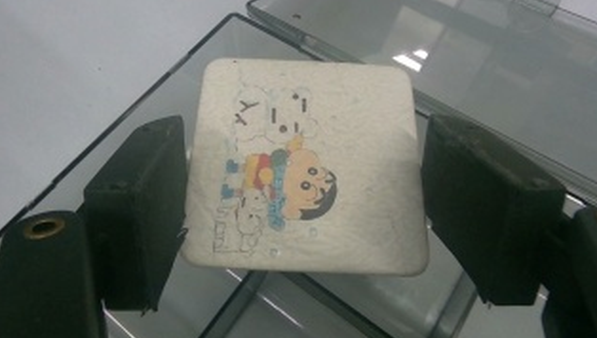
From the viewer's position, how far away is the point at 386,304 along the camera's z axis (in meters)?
0.148

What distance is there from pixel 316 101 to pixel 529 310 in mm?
113

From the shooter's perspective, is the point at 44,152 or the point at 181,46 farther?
the point at 181,46

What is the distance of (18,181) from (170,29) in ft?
0.336

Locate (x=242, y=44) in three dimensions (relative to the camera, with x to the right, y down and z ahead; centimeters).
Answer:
(-2.8, -6.1, 19.9)

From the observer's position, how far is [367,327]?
14.3cm

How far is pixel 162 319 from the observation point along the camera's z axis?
0.474 ft

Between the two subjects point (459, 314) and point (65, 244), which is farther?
point (459, 314)

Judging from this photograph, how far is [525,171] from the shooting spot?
74 mm

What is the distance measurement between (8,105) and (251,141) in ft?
0.527

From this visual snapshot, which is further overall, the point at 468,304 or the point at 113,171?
the point at 468,304

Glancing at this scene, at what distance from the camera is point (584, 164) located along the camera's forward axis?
17.4 cm

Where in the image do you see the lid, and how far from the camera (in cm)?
(481, 65), 19.7 cm

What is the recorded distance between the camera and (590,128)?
182mm

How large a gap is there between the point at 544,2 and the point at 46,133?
0.252 m

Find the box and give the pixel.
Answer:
(187, 84)

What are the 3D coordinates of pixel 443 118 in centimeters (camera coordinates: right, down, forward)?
(3.3, -1.1, 9.4)

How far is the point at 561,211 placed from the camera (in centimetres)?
7.1

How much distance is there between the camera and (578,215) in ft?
0.230
